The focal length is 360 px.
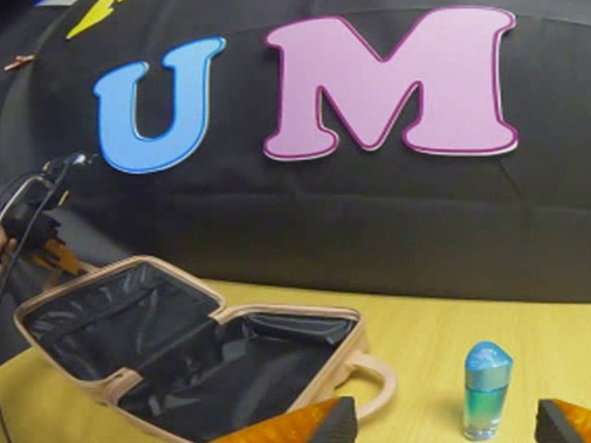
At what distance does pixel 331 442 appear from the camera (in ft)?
0.33

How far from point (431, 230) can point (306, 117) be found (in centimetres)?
27.8

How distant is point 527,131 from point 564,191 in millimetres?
113

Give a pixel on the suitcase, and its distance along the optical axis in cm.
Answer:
(191, 352), 44.4 cm

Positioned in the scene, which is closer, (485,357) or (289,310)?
(485,357)

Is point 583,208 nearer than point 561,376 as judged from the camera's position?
No

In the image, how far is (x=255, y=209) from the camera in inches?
24.64

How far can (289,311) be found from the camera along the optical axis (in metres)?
0.51

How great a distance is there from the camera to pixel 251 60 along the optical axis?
523 mm

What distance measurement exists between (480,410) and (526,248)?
32.7cm

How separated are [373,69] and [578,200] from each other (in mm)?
362

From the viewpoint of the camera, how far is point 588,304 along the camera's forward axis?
0.42 m

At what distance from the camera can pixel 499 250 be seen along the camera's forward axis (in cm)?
46.3

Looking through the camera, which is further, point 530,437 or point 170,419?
point 170,419

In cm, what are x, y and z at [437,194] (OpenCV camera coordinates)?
(19.8, -4.7, 47.6)

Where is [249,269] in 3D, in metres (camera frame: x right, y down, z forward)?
(-0.094, 0.101, 0.696)

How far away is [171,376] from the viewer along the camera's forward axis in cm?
40.3

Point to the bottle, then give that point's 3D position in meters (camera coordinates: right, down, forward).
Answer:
[486,389], at (0.136, 0.144, 0.209)

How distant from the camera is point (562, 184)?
38.3 cm
